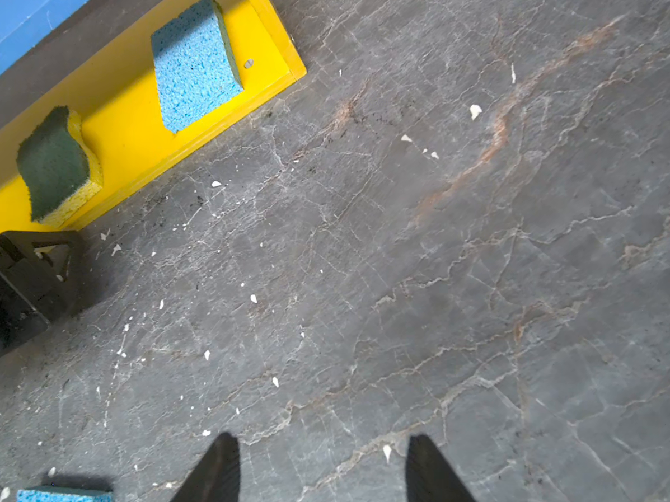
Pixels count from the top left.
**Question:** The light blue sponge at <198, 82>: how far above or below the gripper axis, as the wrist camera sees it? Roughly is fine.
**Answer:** Shift 5 centimeters up to line up.

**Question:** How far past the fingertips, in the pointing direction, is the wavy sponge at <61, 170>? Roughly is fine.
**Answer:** 27 centimeters along the approach axis.

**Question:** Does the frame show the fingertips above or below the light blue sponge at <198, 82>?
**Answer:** The fingertips appear below the light blue sponge at <198, 82> in the frame.

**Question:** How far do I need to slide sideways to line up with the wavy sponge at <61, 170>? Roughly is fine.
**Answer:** Just about 25 centimeters to the left.

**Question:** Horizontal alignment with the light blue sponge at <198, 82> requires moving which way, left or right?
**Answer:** The light blue sponge at <198, 82>? left.

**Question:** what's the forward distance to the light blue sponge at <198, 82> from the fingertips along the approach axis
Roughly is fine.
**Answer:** 28 centimeters forward.

